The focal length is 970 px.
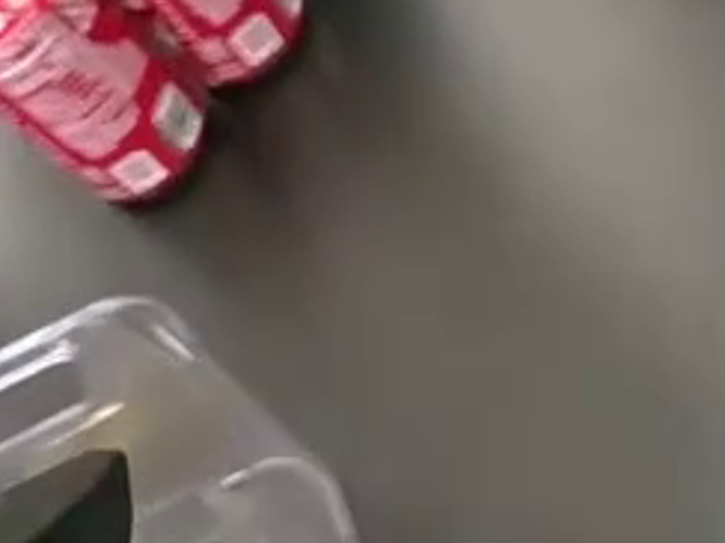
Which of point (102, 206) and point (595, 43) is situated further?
point (102, 206)

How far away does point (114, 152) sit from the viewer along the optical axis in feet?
1.324

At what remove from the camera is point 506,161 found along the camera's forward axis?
14.51 inches

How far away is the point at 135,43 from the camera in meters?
0.393

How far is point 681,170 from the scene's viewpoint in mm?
337

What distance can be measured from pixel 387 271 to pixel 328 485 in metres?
0.085

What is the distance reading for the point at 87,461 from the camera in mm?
98

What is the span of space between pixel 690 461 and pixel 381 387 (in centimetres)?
11.0

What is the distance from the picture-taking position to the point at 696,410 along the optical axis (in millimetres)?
297

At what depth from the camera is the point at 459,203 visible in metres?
0.368

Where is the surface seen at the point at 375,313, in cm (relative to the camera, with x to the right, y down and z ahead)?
(0.5, 1.6, 36.1)

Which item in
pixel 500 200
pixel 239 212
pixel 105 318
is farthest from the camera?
pixel 239 212

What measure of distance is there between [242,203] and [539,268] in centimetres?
13.7

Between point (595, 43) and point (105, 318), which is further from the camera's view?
point (595, 43)

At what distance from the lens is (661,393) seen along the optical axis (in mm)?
303

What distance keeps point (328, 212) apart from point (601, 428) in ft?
0.477

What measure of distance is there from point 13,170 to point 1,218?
2.8cm

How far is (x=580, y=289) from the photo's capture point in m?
0.332

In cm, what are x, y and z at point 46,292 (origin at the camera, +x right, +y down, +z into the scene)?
(-14.4, 1.0, 44.0)

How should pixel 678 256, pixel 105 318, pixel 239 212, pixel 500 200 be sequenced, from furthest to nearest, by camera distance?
pixel 239 212
pixel 500 200
pixel 678 256
pixel 105 318

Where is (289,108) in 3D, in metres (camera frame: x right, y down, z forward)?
(-0.032, -0.071, 0.428)

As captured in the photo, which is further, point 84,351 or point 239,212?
point 239,212

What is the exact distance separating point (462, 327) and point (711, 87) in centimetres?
12.3
